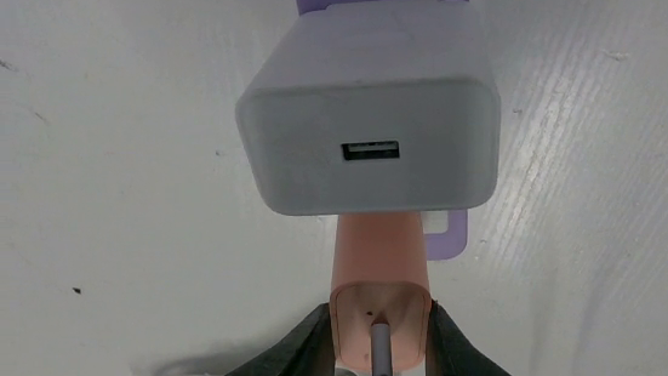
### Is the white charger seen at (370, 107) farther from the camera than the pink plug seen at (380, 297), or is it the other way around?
The pink plug.

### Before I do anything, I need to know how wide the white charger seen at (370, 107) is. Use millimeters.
53 millimeters.

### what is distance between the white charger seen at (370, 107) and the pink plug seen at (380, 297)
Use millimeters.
56 millimeters.

